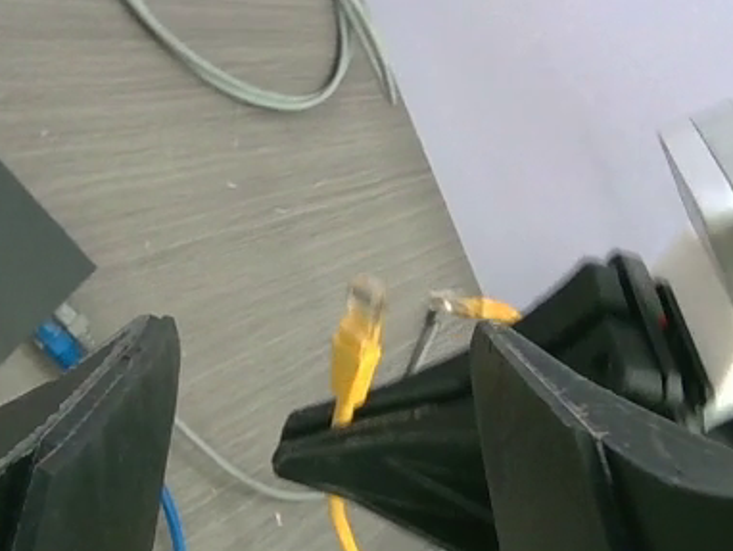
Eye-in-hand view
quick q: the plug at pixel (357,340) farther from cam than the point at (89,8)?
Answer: no
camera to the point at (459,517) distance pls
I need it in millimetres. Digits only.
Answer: 252
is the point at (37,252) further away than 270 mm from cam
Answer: yes
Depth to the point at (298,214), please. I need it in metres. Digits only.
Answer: 0.592
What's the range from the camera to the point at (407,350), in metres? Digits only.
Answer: 0.646
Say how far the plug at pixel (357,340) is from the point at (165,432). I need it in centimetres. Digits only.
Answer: 9.3
